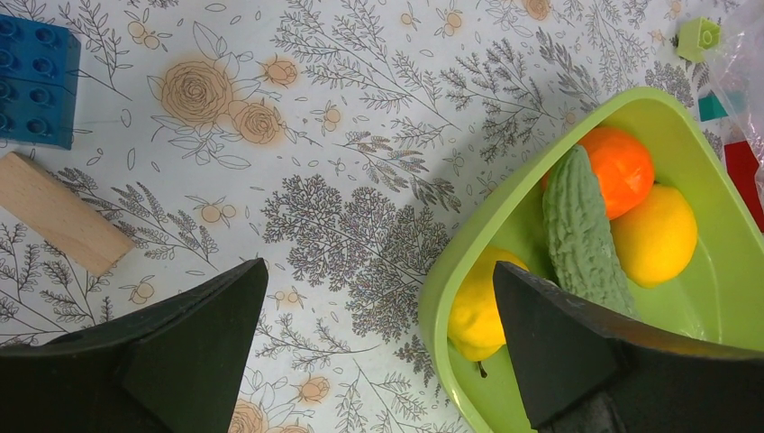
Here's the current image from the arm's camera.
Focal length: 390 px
Which way should the camera pan to push the wooden block at pixel 35,198 out of the frame as quickly as possible: right or left? Answer: Right
If the robot turned its wrist camera as little as possible so that the wooden block at pixel 35,198 just slipped out of view, would it turn right or left? Answer: Right
If the photo were rotated 90 degrees clockwise, which would be further left: the wooden block at pixel 35,198 or the yellow fruit at pixel 476,331? Answer: The yellow fruit
From the camera's perspective, is 'to the right of the blue brick at pixel 35,103' a wrong description of where the yellow fruit at pixel 476,331 is? Answer: No
